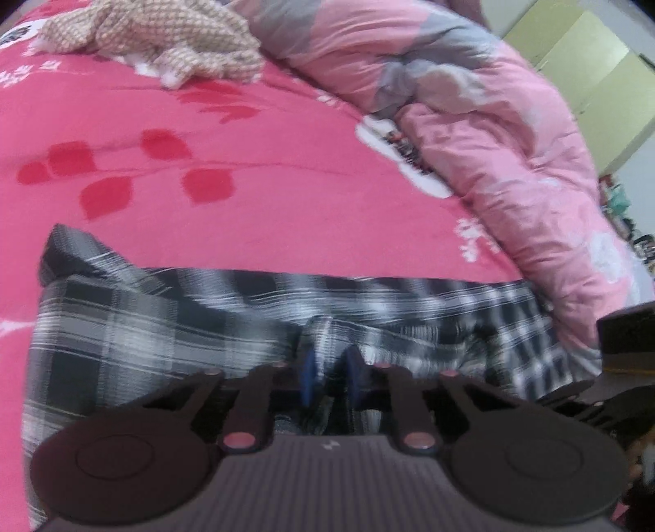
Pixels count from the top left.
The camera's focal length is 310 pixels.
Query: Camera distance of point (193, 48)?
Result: Maybe 294 mm.
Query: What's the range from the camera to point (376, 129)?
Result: About 453 mm from the camera.
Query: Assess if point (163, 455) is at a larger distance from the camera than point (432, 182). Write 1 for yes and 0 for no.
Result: 0
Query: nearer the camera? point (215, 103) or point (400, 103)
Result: Point (215, 103) is nearer the lens.
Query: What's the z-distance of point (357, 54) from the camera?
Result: I'd estimate 390 mm.
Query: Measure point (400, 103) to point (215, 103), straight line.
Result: About 303 mm, straight-line.
